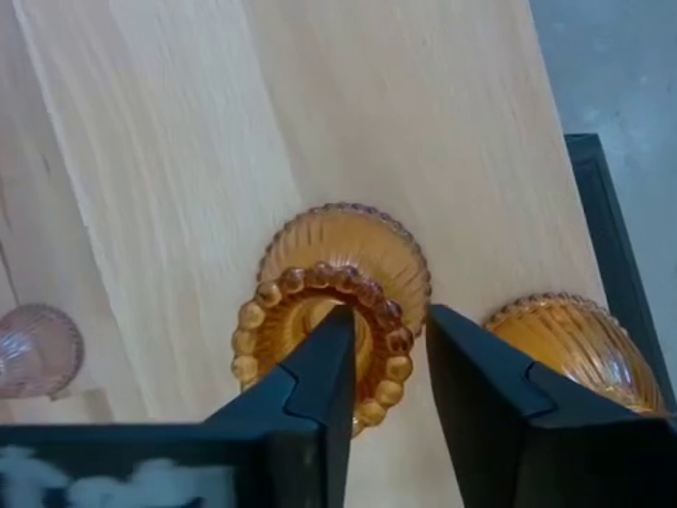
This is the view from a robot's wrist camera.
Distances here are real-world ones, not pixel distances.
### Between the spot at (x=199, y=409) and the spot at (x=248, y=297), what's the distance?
about 5.2 centimetres

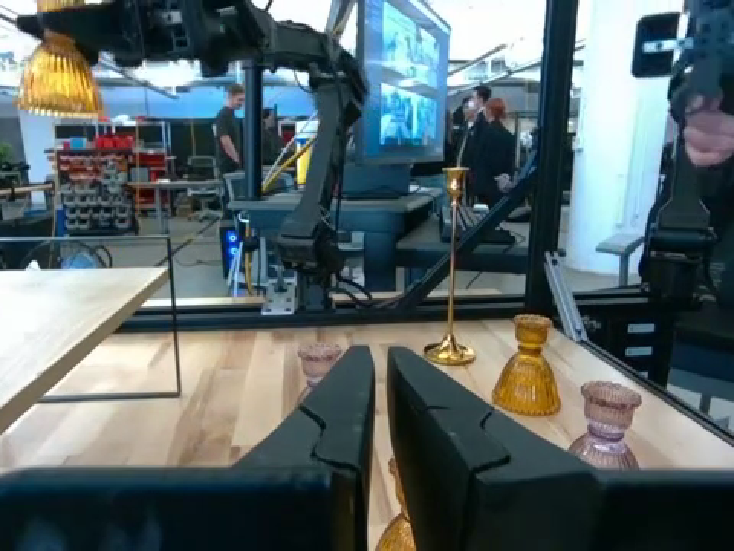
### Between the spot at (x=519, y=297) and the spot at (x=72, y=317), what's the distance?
about 69.7 centimetres

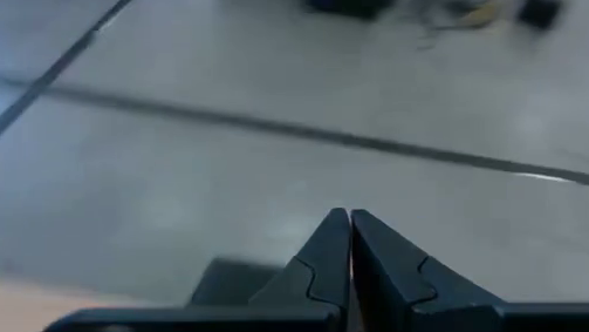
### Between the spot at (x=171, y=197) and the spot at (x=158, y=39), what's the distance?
about 104.9 centimetres

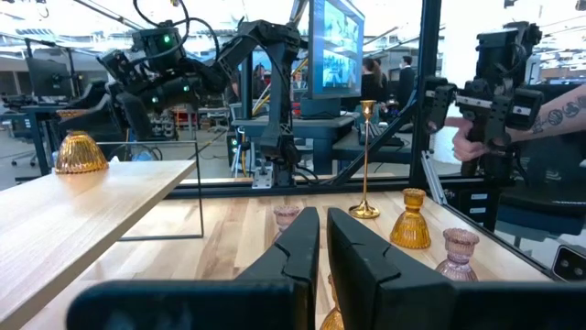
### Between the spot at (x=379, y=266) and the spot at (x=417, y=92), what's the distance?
about 76.5 centimetres

